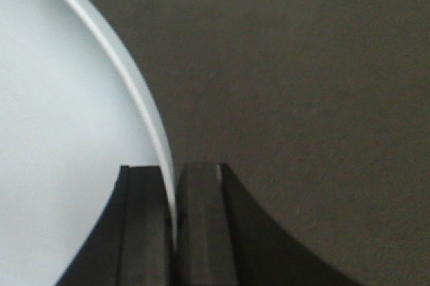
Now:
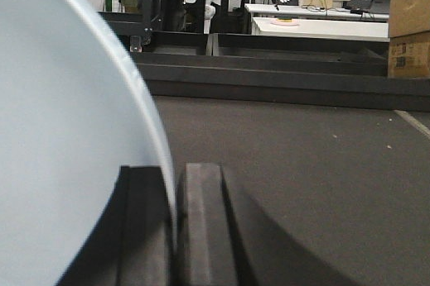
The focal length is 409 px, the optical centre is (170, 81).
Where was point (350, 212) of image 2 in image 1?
[399, 101]
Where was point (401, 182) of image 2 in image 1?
out of view
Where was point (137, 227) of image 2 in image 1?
on the gripper
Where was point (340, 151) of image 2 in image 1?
[388, 12]
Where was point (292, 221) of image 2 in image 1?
[325, 115]
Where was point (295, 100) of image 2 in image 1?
out of view
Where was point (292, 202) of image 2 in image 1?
[326, 86]
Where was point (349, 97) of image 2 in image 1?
out of view
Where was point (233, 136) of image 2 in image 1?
out of view
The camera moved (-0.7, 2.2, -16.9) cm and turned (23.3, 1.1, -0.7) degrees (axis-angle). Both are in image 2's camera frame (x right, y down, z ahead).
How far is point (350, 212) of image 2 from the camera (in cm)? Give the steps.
Match in image 1: (399, 101)
Lens distortion: small
Corrected for the turn = (399, 101) rotated by (-23.3, -1.1, 0.7) degrees = (412, 283)
Parallax in y = 283 − 212 = 71 px
Pixels from centre = 283 − 81 = 202 px
Depth = (focal length × move down − pixels from centre × move ahead) / parallax = (409 × 2.2 − 202 × (-16.9)) / 71 = (899.8 − (-3413.8)) / 71 = 4313.6 / 71 = 60.8 cm
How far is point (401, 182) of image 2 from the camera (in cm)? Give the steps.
Match in image 1: out of view, so can't triangulate
Depth ≈ 68.5 cm
